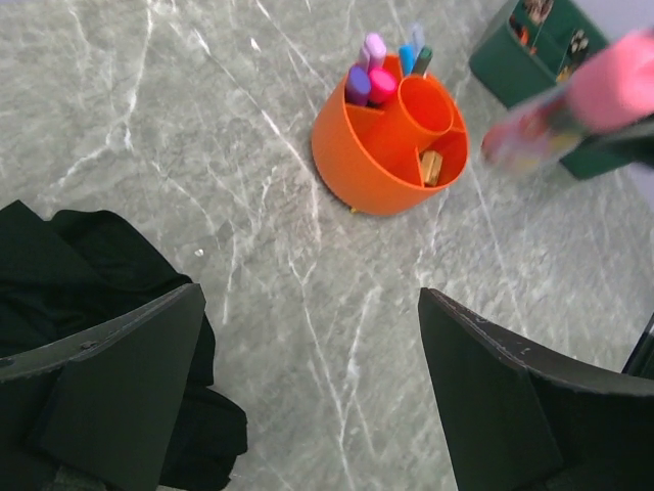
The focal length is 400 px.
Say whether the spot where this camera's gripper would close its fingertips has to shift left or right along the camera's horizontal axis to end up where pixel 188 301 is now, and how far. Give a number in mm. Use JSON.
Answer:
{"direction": "left", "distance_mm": 40}

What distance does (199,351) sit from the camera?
317 millimetres

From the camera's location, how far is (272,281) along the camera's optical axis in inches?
14.83

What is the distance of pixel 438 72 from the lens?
58.7cm

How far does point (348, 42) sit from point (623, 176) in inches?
23.40

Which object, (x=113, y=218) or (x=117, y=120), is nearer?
(x=113, y=218)

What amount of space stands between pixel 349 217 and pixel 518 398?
0.370 metres

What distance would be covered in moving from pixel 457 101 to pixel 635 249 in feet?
1.378

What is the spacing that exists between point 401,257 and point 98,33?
1.233ft

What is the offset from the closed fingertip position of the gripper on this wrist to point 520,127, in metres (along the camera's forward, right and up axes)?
(0.121, 0.139, 0.100)

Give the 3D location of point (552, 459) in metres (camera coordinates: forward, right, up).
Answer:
(0.064, 0.037, -0.034)

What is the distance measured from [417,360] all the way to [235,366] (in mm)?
193

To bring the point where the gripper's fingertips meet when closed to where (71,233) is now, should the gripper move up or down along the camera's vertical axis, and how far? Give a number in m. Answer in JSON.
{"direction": "up", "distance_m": 0.028}

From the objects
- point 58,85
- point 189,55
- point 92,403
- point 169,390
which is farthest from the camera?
point 189,55

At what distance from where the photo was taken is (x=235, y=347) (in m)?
0.344

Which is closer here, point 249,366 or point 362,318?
point 249,366

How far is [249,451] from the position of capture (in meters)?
0.325

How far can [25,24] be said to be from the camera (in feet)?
1.133

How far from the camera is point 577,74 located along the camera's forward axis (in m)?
0.231

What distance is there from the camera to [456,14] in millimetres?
654

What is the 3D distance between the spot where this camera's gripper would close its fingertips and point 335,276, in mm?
260

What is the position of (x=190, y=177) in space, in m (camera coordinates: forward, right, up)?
(0.371, -0.126, 0.066)

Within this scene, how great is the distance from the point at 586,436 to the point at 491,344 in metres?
0.035

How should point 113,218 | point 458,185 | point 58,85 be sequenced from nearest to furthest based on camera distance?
1. point 113,218
2. point 58,85
3. point 458,185

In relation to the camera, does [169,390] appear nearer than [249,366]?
Yes

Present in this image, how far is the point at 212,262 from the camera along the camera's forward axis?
1.171 ft

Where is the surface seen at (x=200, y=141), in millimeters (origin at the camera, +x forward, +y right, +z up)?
(386, -121, 103)
